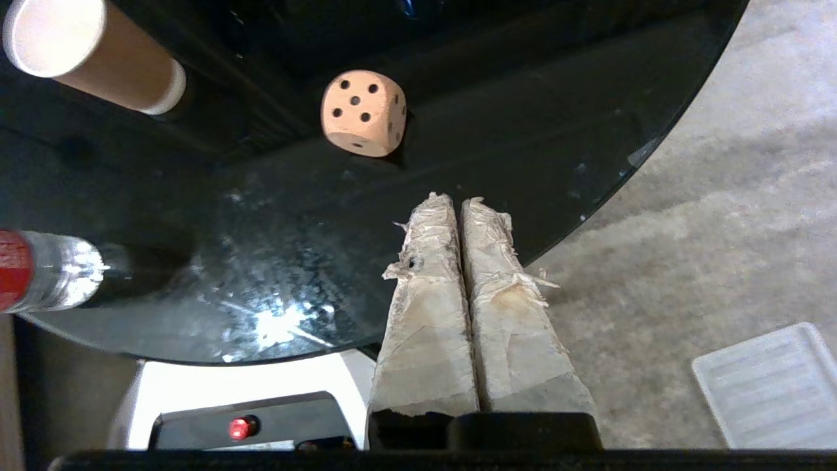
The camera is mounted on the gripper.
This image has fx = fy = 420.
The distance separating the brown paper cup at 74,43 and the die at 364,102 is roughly 22.0 centimeters.
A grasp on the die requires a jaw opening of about 6.4 centimeters.
